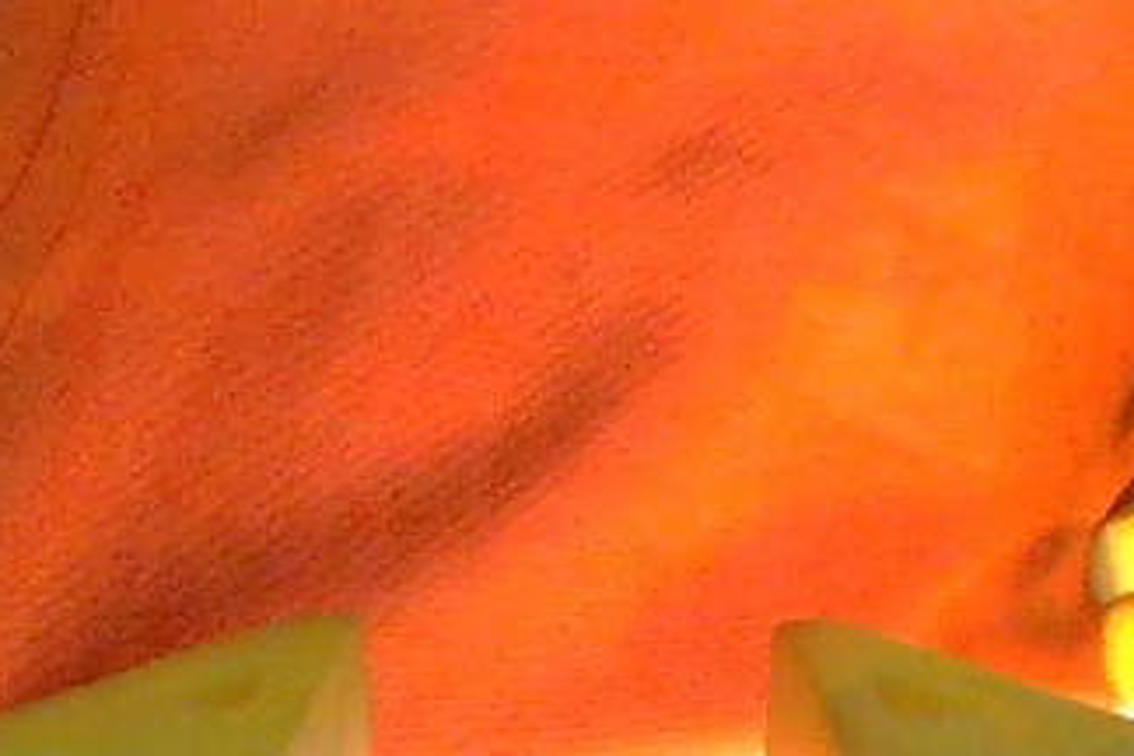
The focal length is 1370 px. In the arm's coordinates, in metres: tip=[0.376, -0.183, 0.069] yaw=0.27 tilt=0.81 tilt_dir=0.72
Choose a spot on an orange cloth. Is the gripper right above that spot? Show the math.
Orange cloth: at (533, 75)
Going straight down, the gripper lands at: (200, 494)
Error right in the picture ≈ 0.044 m
Error up in the picture ≈ 0.038 m
Picture right, in the arm's axes = (cos(yaw), sin(yaw)) = (cos(0.27), sin(0.27)) = (0.964, 0.267)
Picture up, in the arm's axes = (-sin(yaw), cos(yaw)) = (-0.267, 0.964)
Move = error right · picture right + error up · picture up = 0.044 · (0.964, 0.267) + 0.038 · (-0.267, 0.964) = (0.032, 0.048) m
Target = tip + move = (0.376, -0.183) + (0.032, 0.048) = (0.408, -0.135) m
Distance to move = √(0.032² + 0.048²) = 0.058 m
Lined up (within 0.02 m)? 0.058 ≥ 0.02, so no
